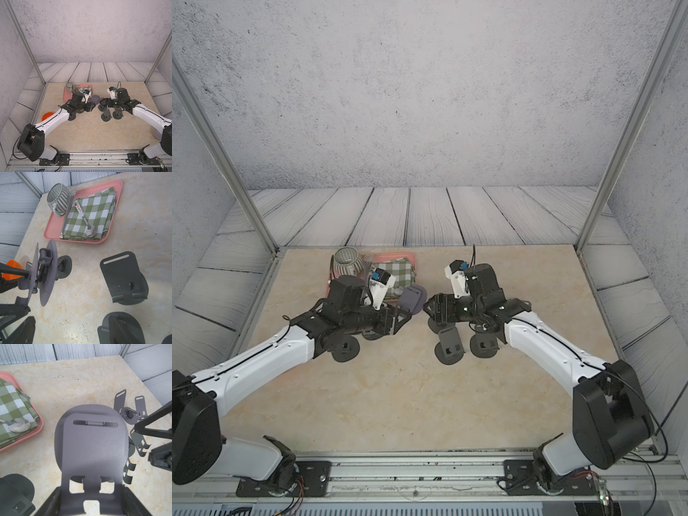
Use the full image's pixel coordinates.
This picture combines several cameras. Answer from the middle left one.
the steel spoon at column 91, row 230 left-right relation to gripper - right
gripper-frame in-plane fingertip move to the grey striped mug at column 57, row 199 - 56 mm to the left, 127 mm up
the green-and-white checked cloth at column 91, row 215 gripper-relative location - 64 mm to the right, 77 mm up, 308 mm forward
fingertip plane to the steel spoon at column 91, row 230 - 251 mm
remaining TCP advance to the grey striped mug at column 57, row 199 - 359 mm
